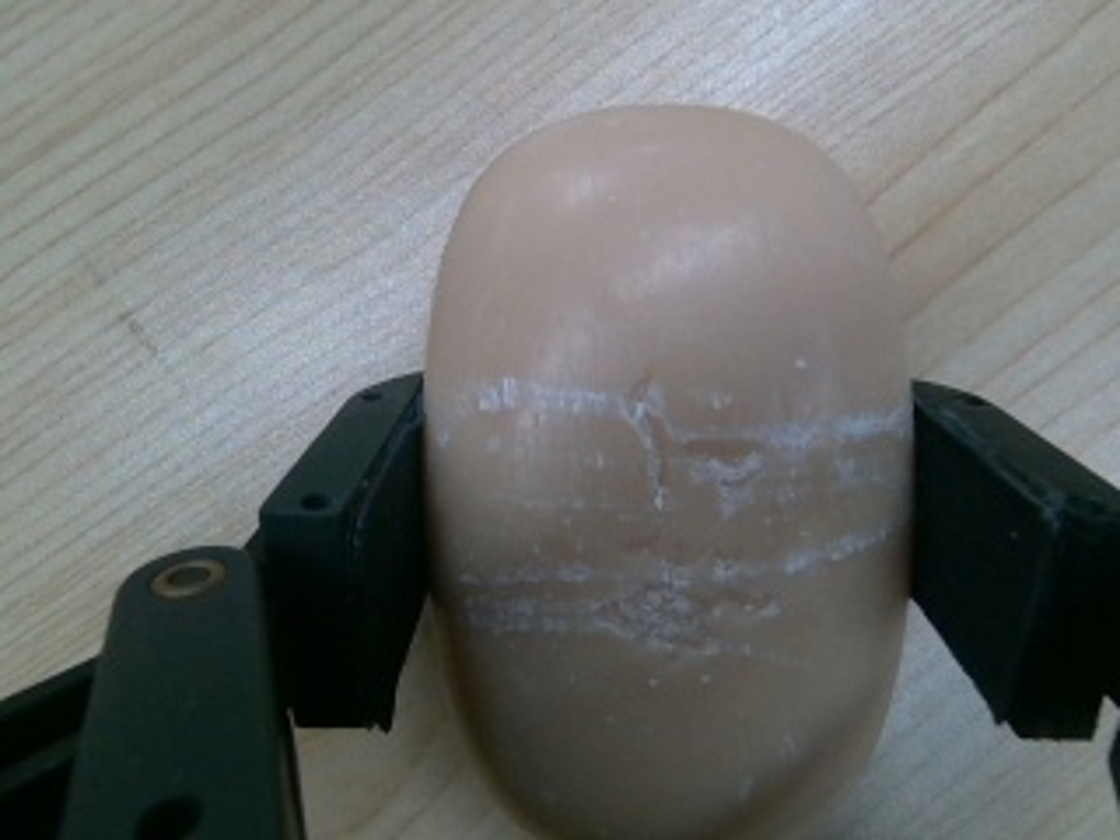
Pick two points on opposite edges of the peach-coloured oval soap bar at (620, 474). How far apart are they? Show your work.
Physical span ≈ 5.2 cm
Endpoints: (428, 474), (908, 474)
Span in the image = 908 - 428 = 480 px
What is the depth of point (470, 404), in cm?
7.8
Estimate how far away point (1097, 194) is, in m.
0.10
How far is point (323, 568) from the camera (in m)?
0.07
